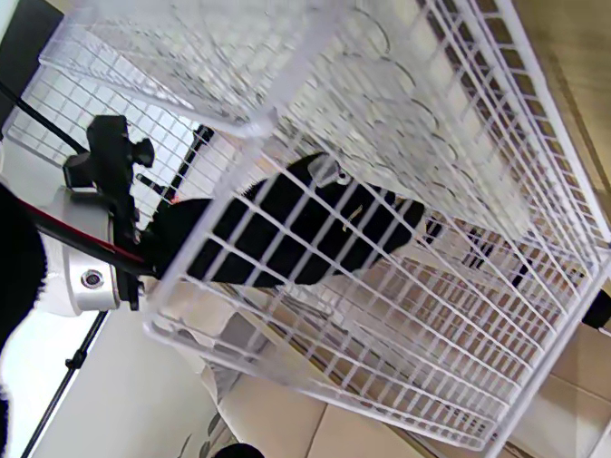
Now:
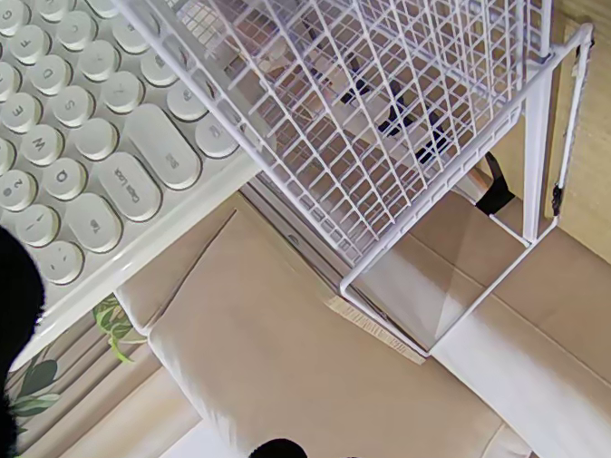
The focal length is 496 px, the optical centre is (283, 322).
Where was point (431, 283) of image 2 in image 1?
[556, 406]
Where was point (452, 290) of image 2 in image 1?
[582, 411]
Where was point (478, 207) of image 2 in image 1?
[584, 323]
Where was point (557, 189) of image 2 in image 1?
out of view
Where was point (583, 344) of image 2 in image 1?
out of view
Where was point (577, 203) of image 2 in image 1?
out of view
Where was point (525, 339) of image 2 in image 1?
out of view
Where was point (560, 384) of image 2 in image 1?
out of view
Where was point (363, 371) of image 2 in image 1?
out of view
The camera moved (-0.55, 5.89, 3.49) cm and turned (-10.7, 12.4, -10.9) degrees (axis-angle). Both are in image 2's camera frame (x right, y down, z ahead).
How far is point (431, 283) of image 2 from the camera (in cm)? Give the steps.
In image 1: (556, 406)
Lens distortion: small
With the camera's turn undone = (556, 406) rotated by (10.7, -12.4, 10.9) degrees = (416, 345)
Parallax in y = 345 - 283 = 62 px
Pixels from centre = 345 - 322 = 23 px
Depth = (focal length * move down - pixels from centre * move ahead) / parallax = (496 * 5.89 - 23 * 3.49) / 62 = (2921.44 - 80.27) / 62 = 2841.17 / 62 = 45.8 cm
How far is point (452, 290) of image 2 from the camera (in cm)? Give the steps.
In image 1: (582, 411)
Lens distortion: small
With the camera's turn undone = (582, 411) rotated by (10.7, -12.4, 10.9) degrees = (435, 353)
Parallax in y = 353 - 290 = 63 px
Pixels from centre = 353 - 322 = 31 px
Depth = (focal length * move down - pixels from centre * move ahead) / parallax = (496 * 5.89 - 31 * 3.49) / 63 = (2921.44 - 108.19) / 63 = 2813.25 / 63 = 44.7 cm
